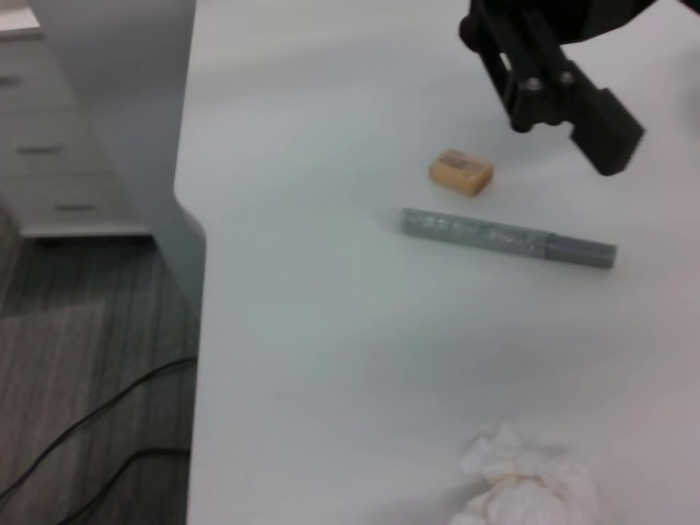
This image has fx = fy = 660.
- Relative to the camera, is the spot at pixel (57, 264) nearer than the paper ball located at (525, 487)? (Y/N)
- N
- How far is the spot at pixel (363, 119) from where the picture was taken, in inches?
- That's 18.4 inches.
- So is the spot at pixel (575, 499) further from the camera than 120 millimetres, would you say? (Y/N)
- Y
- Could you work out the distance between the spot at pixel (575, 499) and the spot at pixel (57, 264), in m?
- Somewhere around 1.593 metres.
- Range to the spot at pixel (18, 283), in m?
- Somewhere near 1.592 metres.
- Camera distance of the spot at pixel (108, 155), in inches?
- 35.7 inches.
